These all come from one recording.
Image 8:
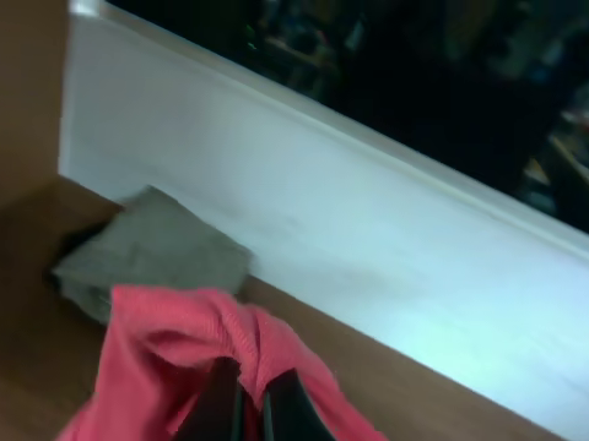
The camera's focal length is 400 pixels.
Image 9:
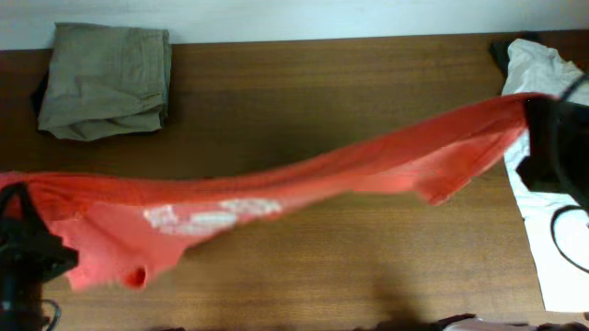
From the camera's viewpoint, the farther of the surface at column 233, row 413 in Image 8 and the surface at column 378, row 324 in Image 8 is the surface at column 378, row 324 in Image 8.
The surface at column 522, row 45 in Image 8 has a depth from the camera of 62.4 cm.
